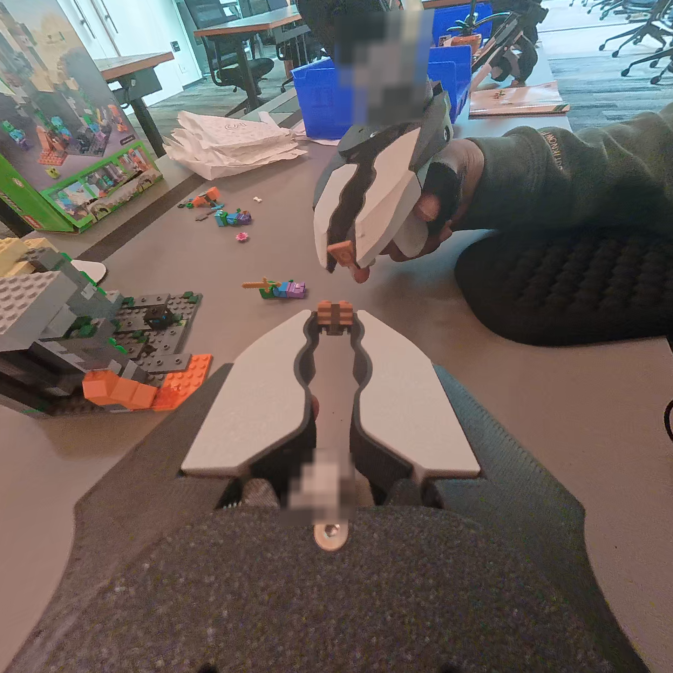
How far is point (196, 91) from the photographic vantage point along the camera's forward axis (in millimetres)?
4434

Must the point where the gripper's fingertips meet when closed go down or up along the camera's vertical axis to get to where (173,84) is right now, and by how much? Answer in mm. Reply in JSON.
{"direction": "up", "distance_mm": 3942}

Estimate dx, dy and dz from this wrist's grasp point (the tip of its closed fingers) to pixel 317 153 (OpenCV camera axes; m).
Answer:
(-0.033, -0.324, 0.369)

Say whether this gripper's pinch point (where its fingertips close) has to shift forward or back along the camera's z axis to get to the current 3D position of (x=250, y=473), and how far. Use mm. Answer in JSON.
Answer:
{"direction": "back", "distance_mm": 81}

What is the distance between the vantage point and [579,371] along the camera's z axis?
0.197 m

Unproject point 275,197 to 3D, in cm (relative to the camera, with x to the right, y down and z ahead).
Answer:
(-9.0, -20.4, 41.7)

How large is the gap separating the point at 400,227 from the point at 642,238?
0.241 m

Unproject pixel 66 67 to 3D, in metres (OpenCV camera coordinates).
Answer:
(-0.355, -0.353, 0.371)

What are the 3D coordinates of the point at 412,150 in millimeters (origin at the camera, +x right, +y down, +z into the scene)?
(42, -103, 156)

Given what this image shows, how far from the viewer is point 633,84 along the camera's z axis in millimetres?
2526

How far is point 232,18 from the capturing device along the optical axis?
13.265 ft

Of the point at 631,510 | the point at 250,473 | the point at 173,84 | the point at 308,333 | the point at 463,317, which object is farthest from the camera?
the point at 173,84

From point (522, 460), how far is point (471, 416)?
15 millimetres

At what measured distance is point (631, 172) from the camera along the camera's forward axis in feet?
0.728

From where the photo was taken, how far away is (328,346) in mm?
235

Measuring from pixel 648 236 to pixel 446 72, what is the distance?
0.369m

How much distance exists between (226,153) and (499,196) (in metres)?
0.453

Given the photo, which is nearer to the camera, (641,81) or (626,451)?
(626,451)

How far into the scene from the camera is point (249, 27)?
2.256 m

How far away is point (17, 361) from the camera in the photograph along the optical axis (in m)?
0.190

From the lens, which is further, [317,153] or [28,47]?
[317,153]

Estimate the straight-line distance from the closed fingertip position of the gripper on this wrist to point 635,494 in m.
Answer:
0.187

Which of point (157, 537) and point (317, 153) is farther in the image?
point (317, 153)

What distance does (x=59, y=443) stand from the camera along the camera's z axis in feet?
0.673

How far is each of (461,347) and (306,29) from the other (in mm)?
3989

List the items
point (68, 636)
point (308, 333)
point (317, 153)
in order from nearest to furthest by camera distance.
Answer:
point (68, 636)
point (308, 333)
point (317, 153)

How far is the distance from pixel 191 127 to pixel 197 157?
0.076 meters
